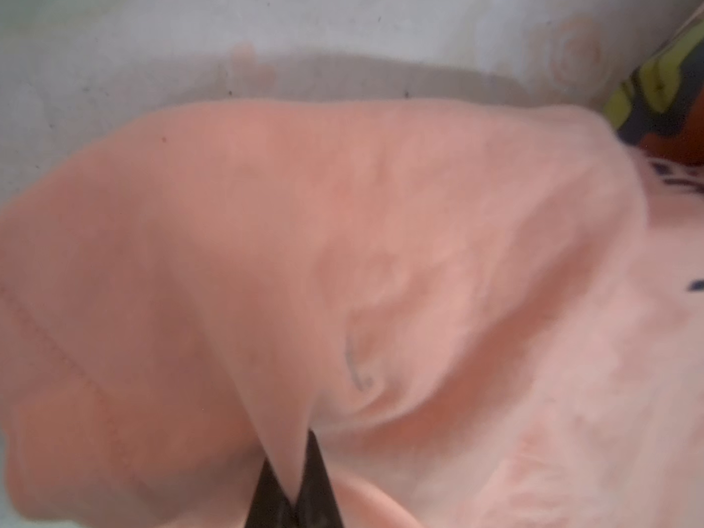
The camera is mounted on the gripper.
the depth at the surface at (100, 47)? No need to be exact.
9 centimetres
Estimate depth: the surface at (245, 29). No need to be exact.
10 centimetres
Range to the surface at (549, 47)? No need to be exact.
15 centimetres
